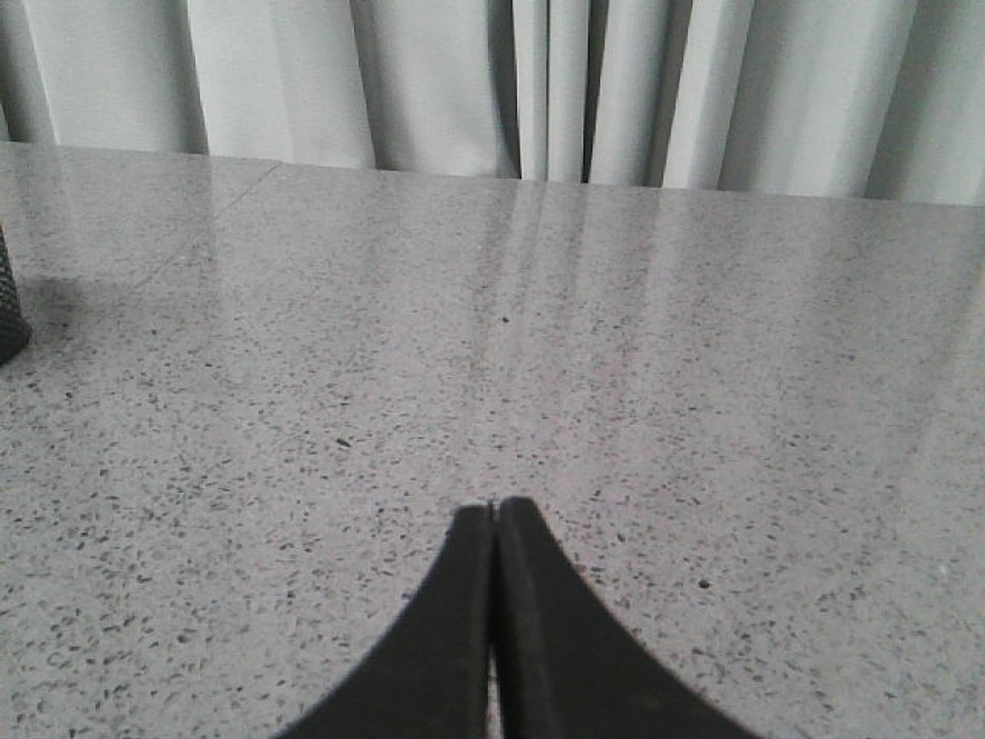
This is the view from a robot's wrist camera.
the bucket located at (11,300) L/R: left
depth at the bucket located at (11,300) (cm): 30.4
